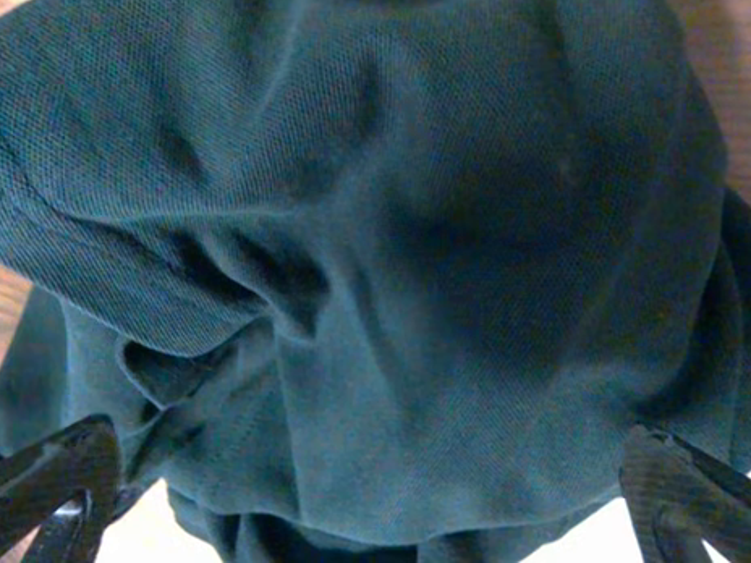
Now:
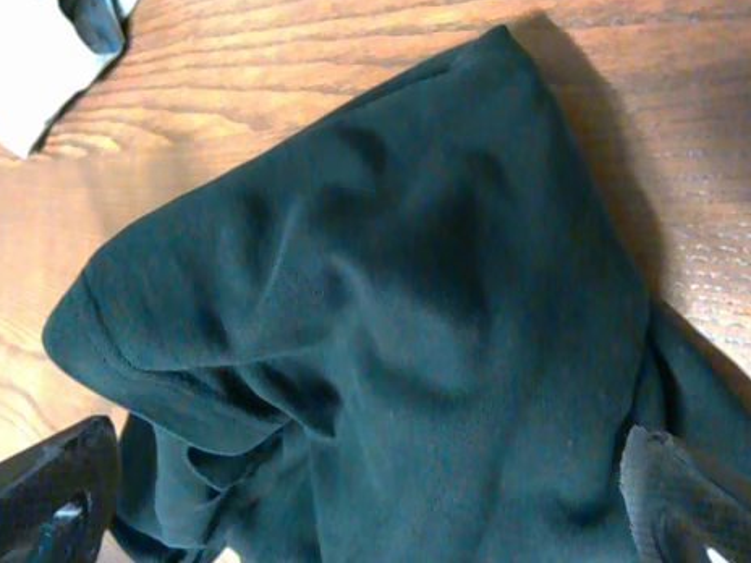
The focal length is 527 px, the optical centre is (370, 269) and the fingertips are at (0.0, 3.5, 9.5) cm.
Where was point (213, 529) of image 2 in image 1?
[138, 464]
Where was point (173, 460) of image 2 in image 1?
[99, 361]
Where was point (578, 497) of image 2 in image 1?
[646, 387]
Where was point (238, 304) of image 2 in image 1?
[220, 119]
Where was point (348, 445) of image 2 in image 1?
[337, 347]
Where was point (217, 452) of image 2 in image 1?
[169, 350]
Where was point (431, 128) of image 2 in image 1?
out of view
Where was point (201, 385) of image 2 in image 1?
[148, 253]
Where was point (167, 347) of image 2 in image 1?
[109, 175]
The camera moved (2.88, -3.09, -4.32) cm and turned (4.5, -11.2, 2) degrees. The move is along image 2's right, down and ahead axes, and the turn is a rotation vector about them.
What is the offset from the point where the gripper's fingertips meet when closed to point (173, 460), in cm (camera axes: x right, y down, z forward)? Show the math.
In image 1: (99, 361)
Lens distortion: small
Without the rotation = (99, 361) rotated by (-4.5, 11.2, -2) degrees = (219, 403)
Shift in y = 403 − 460 = -57 px
Pixels from centre = 403 − 269 = 134 px
Depth = (focal length × move down − pixels from centre × move ahead) / shift = (527 × (-3.09) − 134 × (-4.32)) / (-57) = (-1628.43 − (-578.88)) / (-57) = -1049.55 / (-57) = 18.4 cm
Right of the camera = (x − centre x) × depth / focal length = (173 − 370) × 18.4 / 527 = -6.9 cm
Down from the camera = (y − centre y) × depth / focal length = (460 − 269) × 18.4 / 527 = 6.7 cm
From the fingertips = (right, down, depth) − fingertips = (-6.9, 6.7, 18.4) − (0.0, 3.5, 9.5) = (-6.9, 3.2, 8.9) cm
Between the fingers? no
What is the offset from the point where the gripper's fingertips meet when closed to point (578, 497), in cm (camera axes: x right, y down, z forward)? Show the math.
In image 1: (646, 387)
Lens distortion: small
Without the rotation = (646, 387) rotated by (-4.5, 11.2, -2) degrees = (809, 438)
Shift in x = 809 − 578 = 231 px
Pixels from centre = 809 − 370 = 439 px
Depth = (focal length × move right − pixels from centre × move ahead) / shift = (527 × 2.88 − 439 × (-4.32)) / 231 = (1517.76 − (-1896.48)) / 231 = 3414.24 / 231 = 14.8 cm
Right of the camera = (x − centre x) × depth / focal length = (578 − 370) × 14.8 / 527 = 5.8 cm
Down from the camera = (y − centre y) × depth / focal length = (497 − 269) × 14.8 / 527 = 6.4 cm
From the fingertips = (right, down, depth) − fingertips = (5.8, 6.4, 14.8) − (0.0, 3.5, 9.5) = (5.8, 2.9, 5.3) cm
Between the fingers? no
